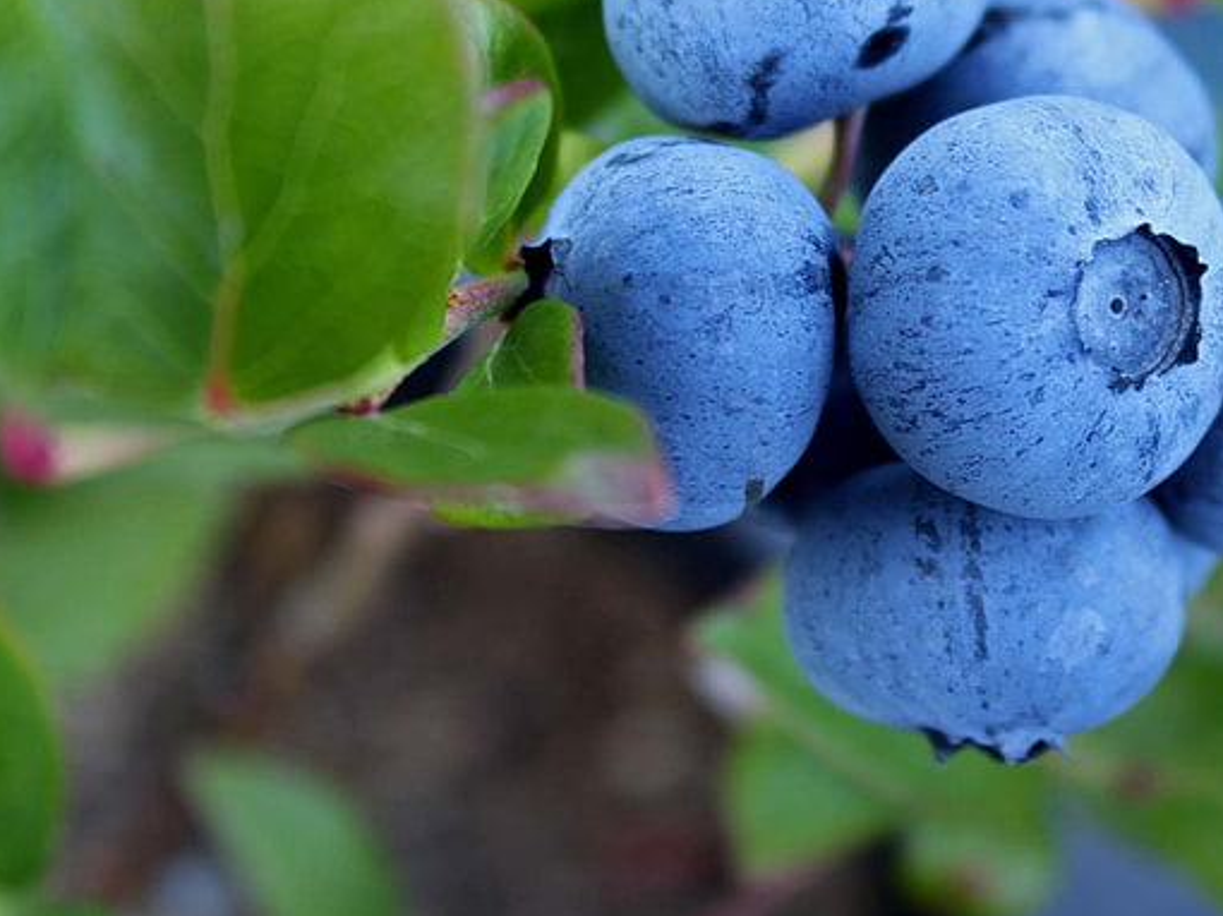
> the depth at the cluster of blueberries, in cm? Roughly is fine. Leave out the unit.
11
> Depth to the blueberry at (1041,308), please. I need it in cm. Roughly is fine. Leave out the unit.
11
